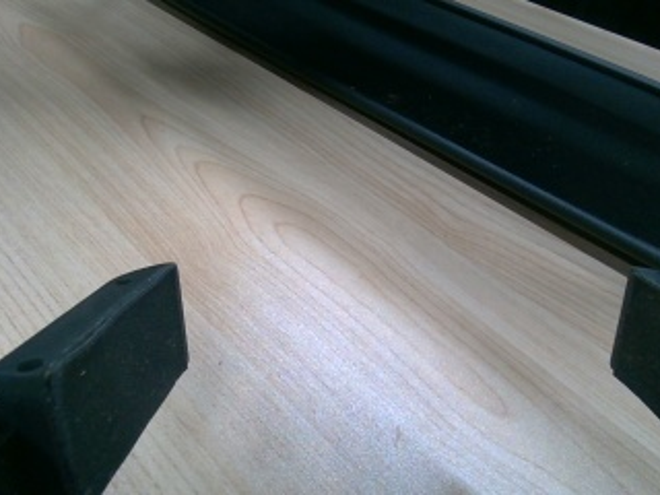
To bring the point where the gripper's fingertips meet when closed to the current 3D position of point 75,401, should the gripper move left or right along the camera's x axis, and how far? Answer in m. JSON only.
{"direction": "left", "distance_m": 0.050}

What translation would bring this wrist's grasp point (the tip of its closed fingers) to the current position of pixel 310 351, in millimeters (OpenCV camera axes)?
(-23, 34, 64)

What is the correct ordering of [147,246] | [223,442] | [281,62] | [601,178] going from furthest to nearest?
[281,62] > [601,178] > [147,246] > [223,442]

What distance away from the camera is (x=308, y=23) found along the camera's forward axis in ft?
1.22

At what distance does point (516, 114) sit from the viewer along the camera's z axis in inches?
11.88

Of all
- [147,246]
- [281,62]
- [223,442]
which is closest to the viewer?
[223,442]

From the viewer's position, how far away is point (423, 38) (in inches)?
14.76

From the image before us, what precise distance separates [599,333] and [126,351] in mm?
199

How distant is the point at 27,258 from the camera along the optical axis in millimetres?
194

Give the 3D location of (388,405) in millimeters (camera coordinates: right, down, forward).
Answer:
(22, 58, 163)

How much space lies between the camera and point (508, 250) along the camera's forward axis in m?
0.23

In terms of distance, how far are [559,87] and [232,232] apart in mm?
287

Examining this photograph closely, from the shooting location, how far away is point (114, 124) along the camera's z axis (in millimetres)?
269

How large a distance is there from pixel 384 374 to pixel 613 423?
0.09 m

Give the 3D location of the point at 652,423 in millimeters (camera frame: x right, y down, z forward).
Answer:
(126, 69, 166)

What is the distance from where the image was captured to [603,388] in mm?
176

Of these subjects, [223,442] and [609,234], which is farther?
[609,234]

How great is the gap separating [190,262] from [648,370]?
0.563 ft

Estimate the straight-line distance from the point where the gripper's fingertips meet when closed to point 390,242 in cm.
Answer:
11.4

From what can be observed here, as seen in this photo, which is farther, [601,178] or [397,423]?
[601,178]

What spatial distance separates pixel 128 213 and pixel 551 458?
0.21m

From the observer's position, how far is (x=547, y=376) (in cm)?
17.7

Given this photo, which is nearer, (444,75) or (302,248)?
(302,248)

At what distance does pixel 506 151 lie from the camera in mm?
266

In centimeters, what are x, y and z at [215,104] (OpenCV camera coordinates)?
(-7.5, -9.5, 30.1)

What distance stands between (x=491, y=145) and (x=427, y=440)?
0.18 metres

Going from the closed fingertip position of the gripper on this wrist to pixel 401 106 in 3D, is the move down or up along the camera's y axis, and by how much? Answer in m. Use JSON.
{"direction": "up", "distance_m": 0.099}
